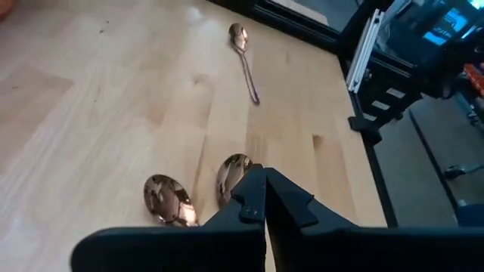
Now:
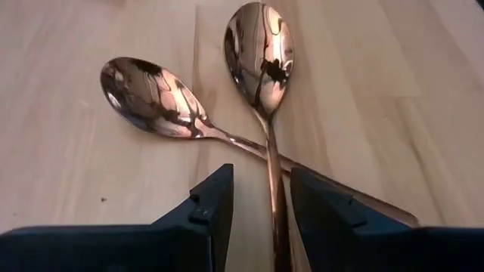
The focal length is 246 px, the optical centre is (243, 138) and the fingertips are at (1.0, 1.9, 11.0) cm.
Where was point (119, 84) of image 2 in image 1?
[157, 196]
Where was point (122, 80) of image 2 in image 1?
[159, 194]
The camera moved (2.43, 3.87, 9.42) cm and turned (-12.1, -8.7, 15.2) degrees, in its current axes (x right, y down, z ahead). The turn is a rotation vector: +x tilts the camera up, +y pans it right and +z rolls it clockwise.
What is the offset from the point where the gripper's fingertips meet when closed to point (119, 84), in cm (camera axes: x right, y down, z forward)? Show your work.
Match in image 1: (157, 196)
Lens distortion: small
With the camera's turn undone = (157, 196) rotated by (12.1, 8.7, -15.2) degrees = (209, 157)
Parallax in x = 209 - 119 = 90 px
Pixels from centre = 209 - 243 = -34 px
Depth = (focal length * move right - pixels from centre * move ahead) / parallax = (246 * 2.43 - (-34) * 9.42) / 90 = (597.78 - (-320.28)) / 90 = 918.06 / 90 = 10.2 cm
Right of the camera = (x - centre x) * depth / focal length = (119 - 243) * 10.2 / 246 = -5.1 cm
Down from the camera = (y - centre y) * depth / focal length = (84 - 138) * 10.2 / 246 = -2.2 cm
From the fingertips = (right, down, depth) - fingertips = (-5.1, -2.2, 10.2) - (1.0, 1.9, 11.0) = (-6.1, -4.1, -0.8) cm
Between the fingers? no
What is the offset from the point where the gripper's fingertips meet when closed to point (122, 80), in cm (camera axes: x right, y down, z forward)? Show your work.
Match in image 1: (159, 194)
Lens distortion: small
With the camera's turn undone = (159, 194) rotated by (12.1, 8.7, -15.2) degrees = (210, 154)
Parallax in x = 210 - 122 = 88 px
Pixels from centre = 210 - 243 = -33 px
Depth = (focal length * move right - pixels from centre * move ahead) / parallax = (246 * 2.43 - (-33) * 9.42) / 88 = (597.78 - (-310.86)) / 88 = 908.64 / 88 = 10.3 cm
Right of the camera = (x - centre x) * depth / focal length = (122 - 243) * 10.3 / 246 = -5.1 cm
Down from the camera = (y - centre y) * depth / focal length = (80 - 138) * 10.3 / 246 = -2.4 cm
From the fingertips = (right, down, depth) - fingertips = (-5.1, -2.4, 10.3) - (1.0, 1.9, 11.0) = (-6.1, -4.3, -0.7) cm
Between the fingers? no
